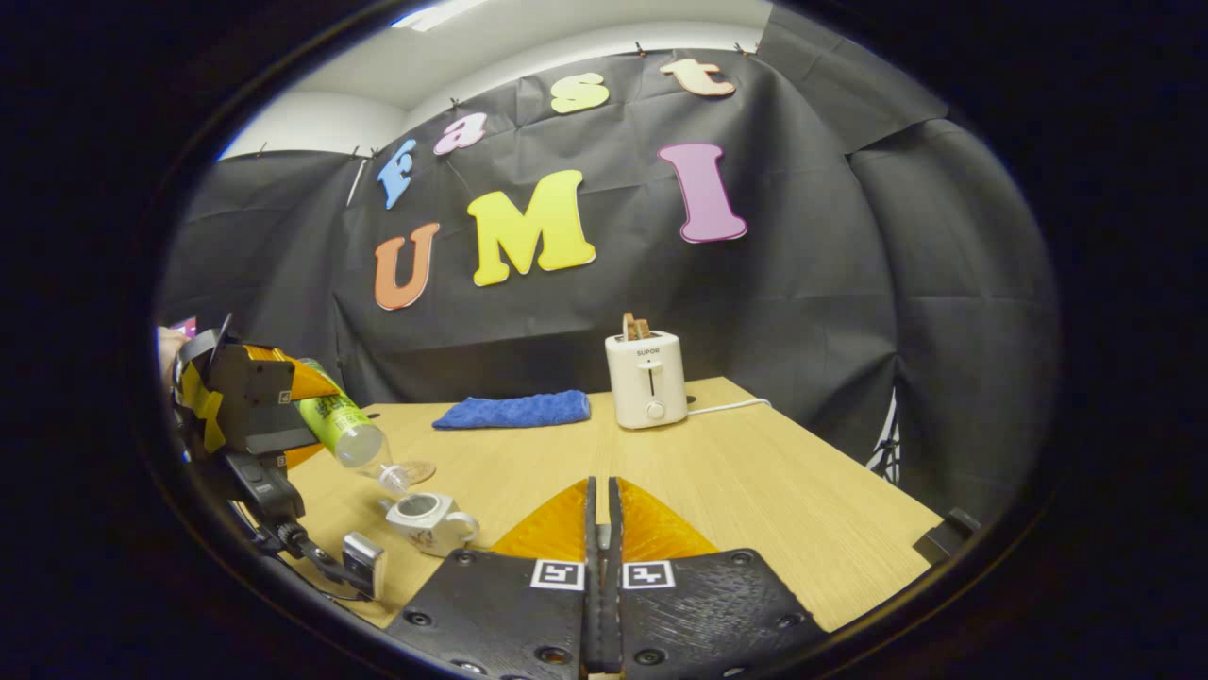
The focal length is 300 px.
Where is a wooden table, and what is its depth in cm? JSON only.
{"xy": [774, 473], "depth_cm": 27.0}
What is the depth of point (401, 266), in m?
0.815
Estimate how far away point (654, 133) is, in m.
0.614
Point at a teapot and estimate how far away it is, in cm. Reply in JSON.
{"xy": [428, 520], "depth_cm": 16.8}
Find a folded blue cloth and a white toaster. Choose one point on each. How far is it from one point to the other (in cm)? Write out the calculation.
Folded blue cloth: at (514, 412), depth ≈ 60.0 cm
White toaster: at (647, 378), depth ≈ 47.5 cm
Gap in the image plane ≈ 27.8 cm
Depth gap = 60.0 − 47.5 = 12.5 cm
Total distance = √(gap in the image plane² + depth gap²) = √(27.8² + 12.5²) = 30.5 cm
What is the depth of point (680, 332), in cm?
69.4
